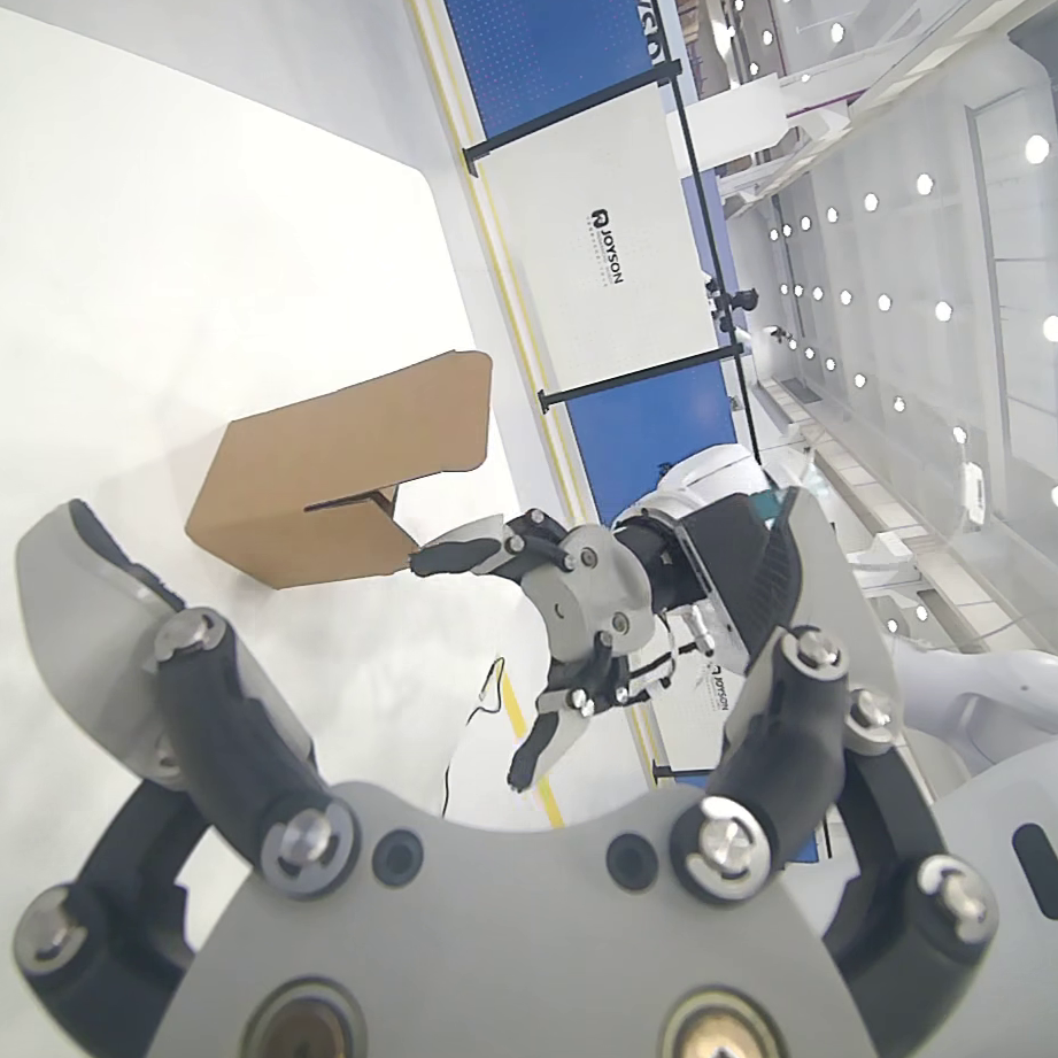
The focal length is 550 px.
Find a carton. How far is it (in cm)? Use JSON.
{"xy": [331, 475], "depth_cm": 27.3}
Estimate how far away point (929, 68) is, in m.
4.364
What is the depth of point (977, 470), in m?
5.347
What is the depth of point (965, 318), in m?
4.986
